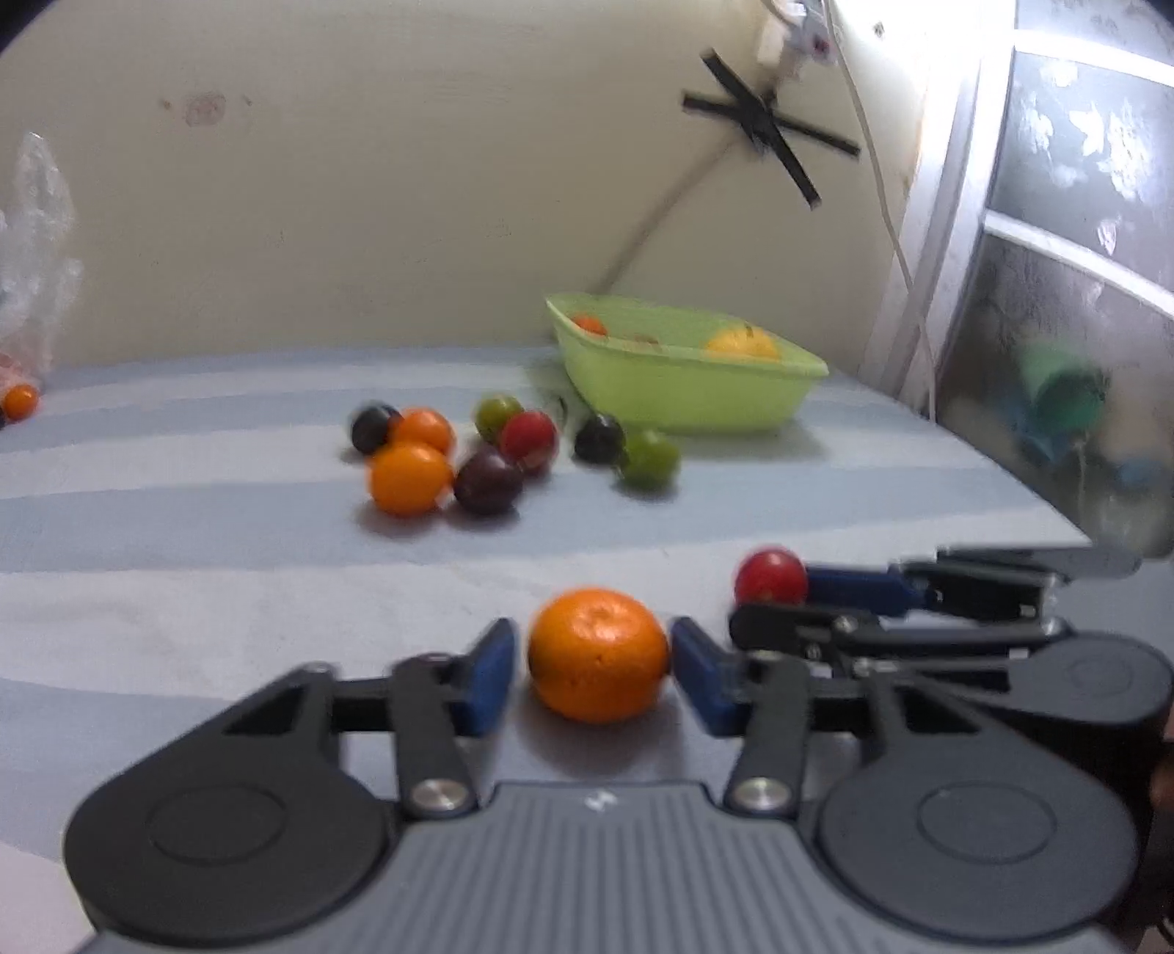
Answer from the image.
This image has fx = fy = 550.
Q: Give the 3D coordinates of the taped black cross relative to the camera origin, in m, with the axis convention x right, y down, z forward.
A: (0.144, -0.372, 0.403)
